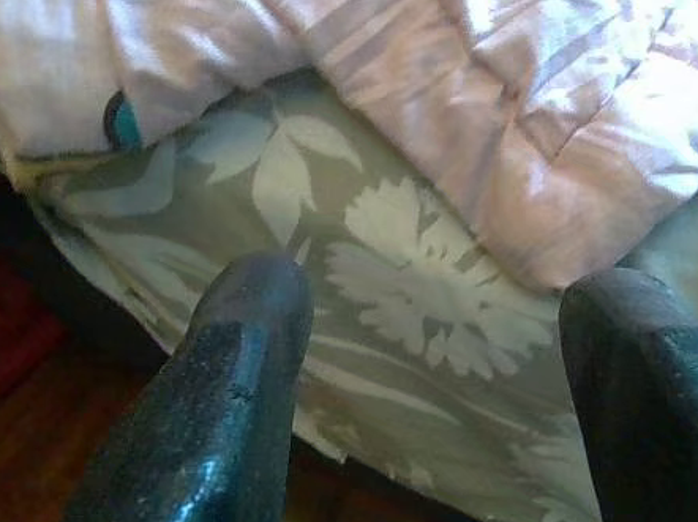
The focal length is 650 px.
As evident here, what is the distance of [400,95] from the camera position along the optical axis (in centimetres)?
26.0

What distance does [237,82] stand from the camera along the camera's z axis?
268 mm

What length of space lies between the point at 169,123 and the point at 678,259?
21.6 cm

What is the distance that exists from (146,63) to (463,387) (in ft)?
0.665

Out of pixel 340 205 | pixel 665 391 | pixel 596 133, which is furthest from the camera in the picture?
pixel 340 205

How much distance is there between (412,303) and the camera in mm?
290

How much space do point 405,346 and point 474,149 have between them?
0.106 m

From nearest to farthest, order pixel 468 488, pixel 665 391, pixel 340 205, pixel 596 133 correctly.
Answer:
pixel 665 391 → pixel 596 133 → pixel 340 205 → pixel 468 488

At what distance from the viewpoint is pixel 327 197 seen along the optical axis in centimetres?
28.4

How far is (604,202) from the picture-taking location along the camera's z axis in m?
0.235

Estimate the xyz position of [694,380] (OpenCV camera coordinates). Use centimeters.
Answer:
(3.5, 1.2, 6.3)

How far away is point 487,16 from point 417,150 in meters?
0.059

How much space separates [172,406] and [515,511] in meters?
0.362

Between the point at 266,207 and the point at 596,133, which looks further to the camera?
the point at 266,207

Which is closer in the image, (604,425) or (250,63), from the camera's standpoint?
(604,425)

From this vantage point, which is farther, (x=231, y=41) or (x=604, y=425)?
(x=231, y=41)

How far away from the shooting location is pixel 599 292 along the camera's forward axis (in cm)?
9.0

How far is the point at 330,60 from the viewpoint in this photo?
0.263 m

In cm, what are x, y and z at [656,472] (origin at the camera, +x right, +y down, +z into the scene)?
(3.3, 2.3, 6.7)

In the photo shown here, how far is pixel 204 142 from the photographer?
0.962ft

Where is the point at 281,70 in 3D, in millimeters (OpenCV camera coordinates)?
(-28, -80, 269)

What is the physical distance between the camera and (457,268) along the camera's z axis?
0.888 ft

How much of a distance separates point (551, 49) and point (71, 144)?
0.644ft
